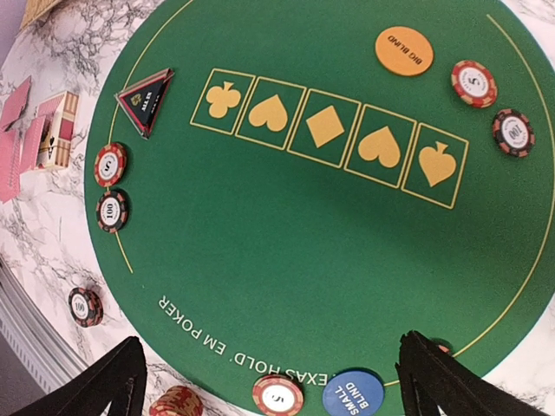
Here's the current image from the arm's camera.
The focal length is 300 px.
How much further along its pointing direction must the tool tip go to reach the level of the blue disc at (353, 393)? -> 4.9cm
